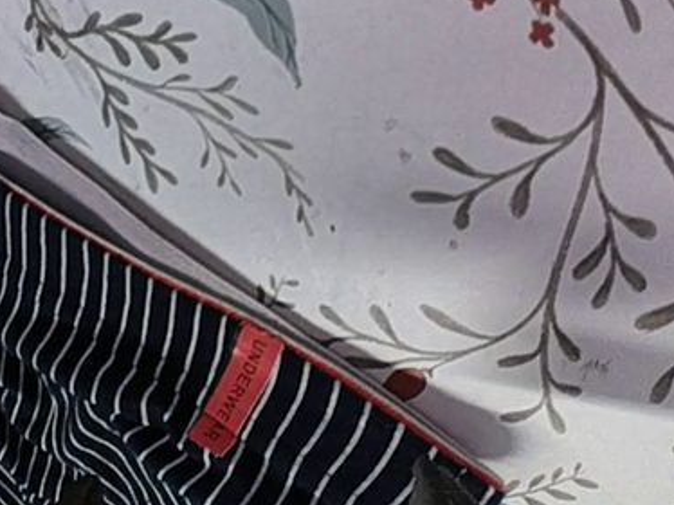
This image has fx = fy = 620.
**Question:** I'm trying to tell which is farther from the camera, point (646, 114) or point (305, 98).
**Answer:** point (305, 98)

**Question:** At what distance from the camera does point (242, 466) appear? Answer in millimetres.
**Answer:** 127

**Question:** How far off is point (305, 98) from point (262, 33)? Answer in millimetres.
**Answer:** 14

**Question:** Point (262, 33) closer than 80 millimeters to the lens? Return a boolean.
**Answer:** False

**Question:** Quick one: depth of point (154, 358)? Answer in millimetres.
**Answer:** 133

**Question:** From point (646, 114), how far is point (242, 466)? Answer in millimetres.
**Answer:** 103

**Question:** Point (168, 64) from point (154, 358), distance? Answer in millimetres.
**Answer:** 65

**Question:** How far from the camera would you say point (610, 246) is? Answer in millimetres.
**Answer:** 95

